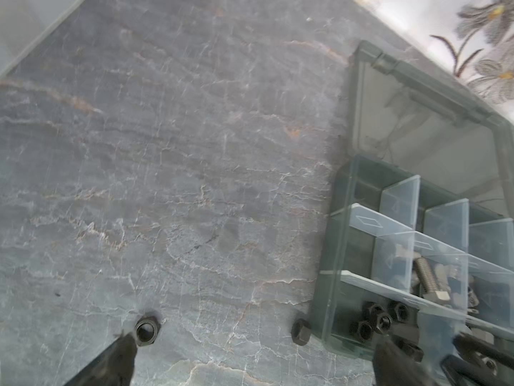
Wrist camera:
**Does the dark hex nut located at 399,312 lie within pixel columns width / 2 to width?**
yes

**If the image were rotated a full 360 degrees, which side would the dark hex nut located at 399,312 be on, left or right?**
right

